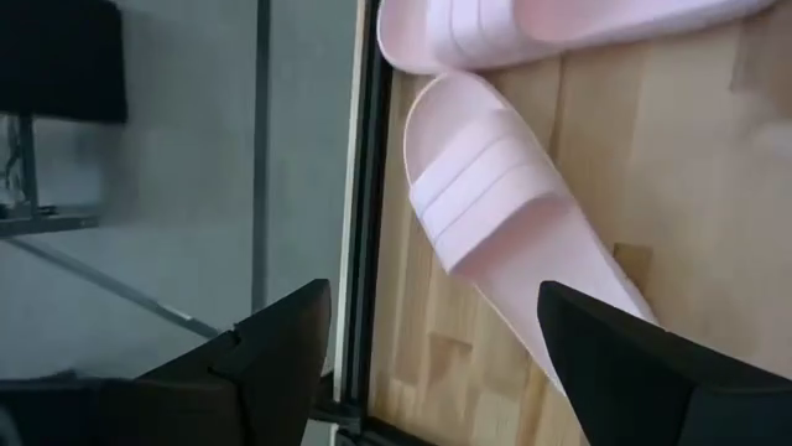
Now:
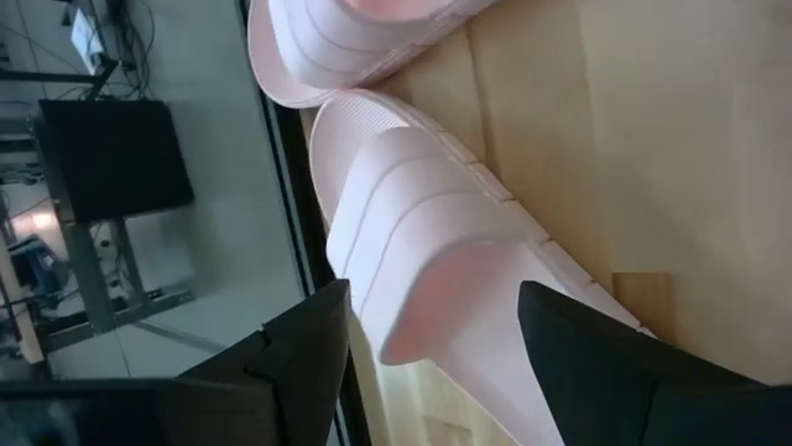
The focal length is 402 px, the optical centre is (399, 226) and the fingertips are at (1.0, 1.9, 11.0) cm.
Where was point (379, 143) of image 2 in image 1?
[493, 117]
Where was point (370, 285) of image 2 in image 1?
[453, 220]
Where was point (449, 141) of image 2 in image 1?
[531, 131]
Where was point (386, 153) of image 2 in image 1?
[497, 126]
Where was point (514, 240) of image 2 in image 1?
[569, 203]
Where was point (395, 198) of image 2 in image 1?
[502, 159]
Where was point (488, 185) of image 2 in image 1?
[553, 167]
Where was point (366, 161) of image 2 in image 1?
[480, 128]
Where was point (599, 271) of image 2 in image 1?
[607, 240]
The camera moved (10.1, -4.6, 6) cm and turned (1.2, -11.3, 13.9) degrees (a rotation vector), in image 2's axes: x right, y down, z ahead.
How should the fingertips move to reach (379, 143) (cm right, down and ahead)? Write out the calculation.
Same point in image 1: (493, 117)
Lens distortion: small
With the camera's turn undone = (493, 117) rotated by (-1.2, 11.3, -13.9) degrees = (550, 89)
Disparity in x = 550 - 379 = 171 px
Pixels from centre = 550 - 399 = 151 px
Depth = (focal length * move right - pixels from centre * move ahead) / disparity = (402 * 10.1 - 151 * 6) / 171 = (4060.2 - 906) / 171 = 3154.2 / 171 = 18.4 cm
Right of the camera = (x - centre x) * depth / focal length = (379 - 399) * 18.4 / 402 = -0.9 cm
Down from the camera = (y - centre y) * depth / focal length = (143 - 226) * 18.4 / 402 = -3.8 cm
Offset = (right, down, depth) - fingertips = (-0.9, -3.8, 18.4) - (1.0, 1.9, 11.0) = (-1.9, -5.7, 7.4) cm
Between the fingers? no
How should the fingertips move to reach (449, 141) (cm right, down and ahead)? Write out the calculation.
Same point in image 1: (531, 131)
Lens distortion: small
With the camera's turn undone = (531, 131) rotated by (-1.2, 11.3, -13.9) degrees = (595, 91)
Disparity in x = 595 - 449 = 146 px
Pixels from centre = 595 - 399 = 196 px
Depth = (focal length * move right - pixels from centre * move ahead) / disparity = (402 * 10.1 - 196 * 6) / 146 = (4060.2 - 1176) / 146 = 2884.2 / 146 = 19.8 cm
Right of the camera = (x - centre x) * depth / focal length = (449 - 399) * 19.8 / 402 = 2.5 cm
Down from the camera = (y - centre y) * depth / focal length = (141 - 226) * 19.8 / 402 = -4.2 cm
Offset = (right, down, depth) - fingertips = (2.5, -4.2, 19.8) - (1.0, 1.9, 11.0) = (1.5, -6.1, 8.8) cm
Between the fingers? no
